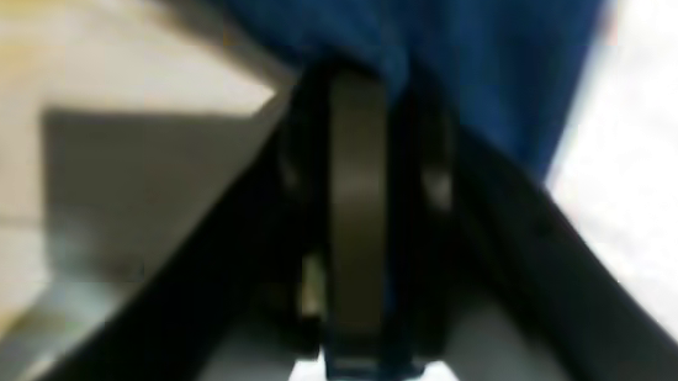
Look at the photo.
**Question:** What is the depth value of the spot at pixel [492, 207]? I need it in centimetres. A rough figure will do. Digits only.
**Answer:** 8

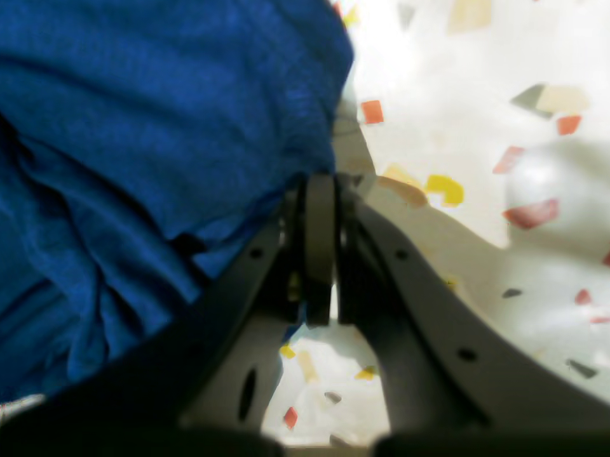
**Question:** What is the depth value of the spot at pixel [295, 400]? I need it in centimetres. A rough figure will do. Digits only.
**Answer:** 17

